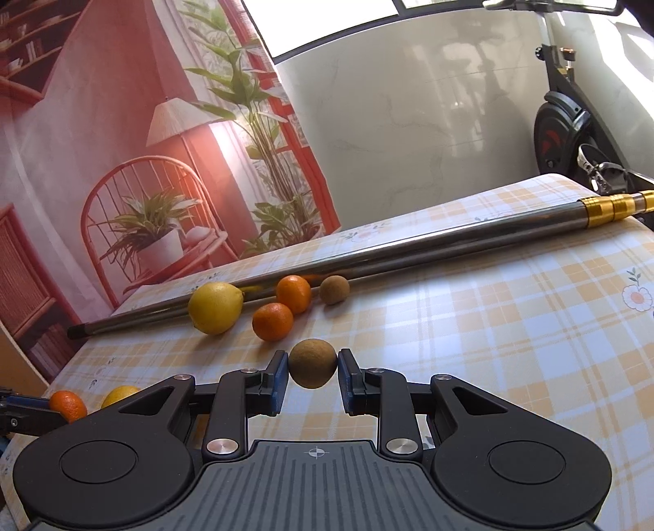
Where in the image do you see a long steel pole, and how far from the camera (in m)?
[409,253], 0.278 m

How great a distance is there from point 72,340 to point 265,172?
831mm

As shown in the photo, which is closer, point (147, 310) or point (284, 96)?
point (147, 310)

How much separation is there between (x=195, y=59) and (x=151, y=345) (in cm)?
94.2

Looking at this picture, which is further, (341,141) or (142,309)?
(341,141)

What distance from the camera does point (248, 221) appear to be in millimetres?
1004

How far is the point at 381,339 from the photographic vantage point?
0.23 meters

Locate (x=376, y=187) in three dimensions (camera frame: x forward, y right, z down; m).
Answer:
(1.299, 0.280, -0.445)

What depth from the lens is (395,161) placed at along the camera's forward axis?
122.2 cm

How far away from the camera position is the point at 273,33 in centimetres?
109.3

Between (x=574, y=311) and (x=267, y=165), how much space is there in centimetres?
103.6

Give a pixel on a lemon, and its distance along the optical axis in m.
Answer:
(216, 309), 0.306 m

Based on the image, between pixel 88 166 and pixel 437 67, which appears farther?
pixel 437 67

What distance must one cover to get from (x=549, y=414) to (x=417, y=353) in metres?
0.10

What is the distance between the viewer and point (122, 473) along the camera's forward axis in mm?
43

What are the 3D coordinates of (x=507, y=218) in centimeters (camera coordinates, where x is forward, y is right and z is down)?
(23.8, 18.0, -6.4)

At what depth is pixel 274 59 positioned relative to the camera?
3.736 ft

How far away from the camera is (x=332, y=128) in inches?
47.07

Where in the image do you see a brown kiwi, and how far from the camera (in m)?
[313, 364], 0.130 m

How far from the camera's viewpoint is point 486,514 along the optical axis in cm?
3.5
